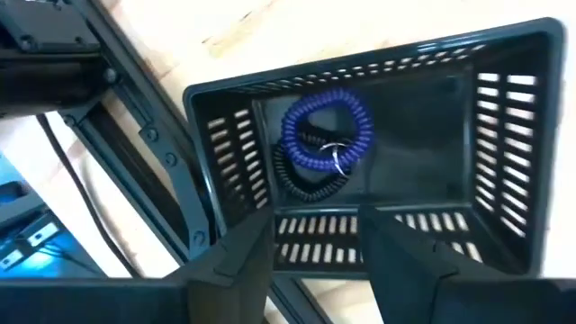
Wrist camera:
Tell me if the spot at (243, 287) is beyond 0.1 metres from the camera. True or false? false
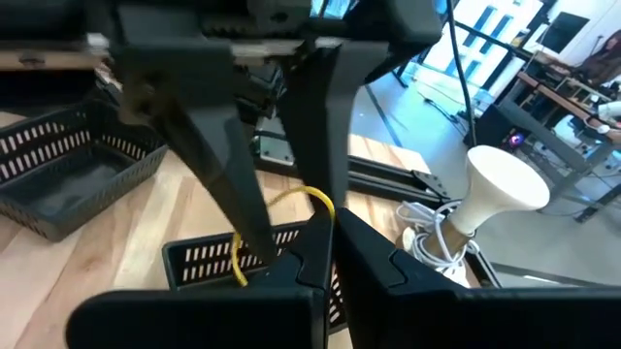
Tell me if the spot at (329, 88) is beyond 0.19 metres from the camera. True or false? false
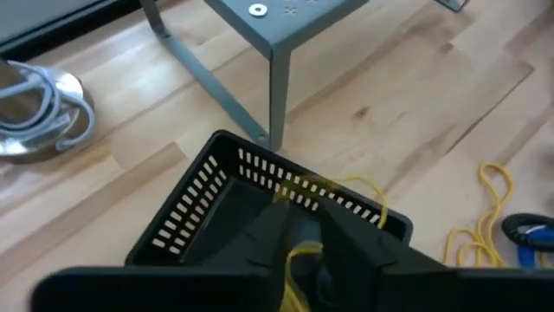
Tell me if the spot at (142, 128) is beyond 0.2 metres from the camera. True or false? true
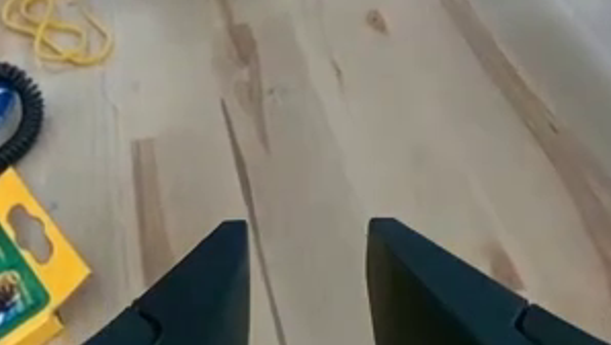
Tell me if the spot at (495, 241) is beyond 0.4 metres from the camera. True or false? false
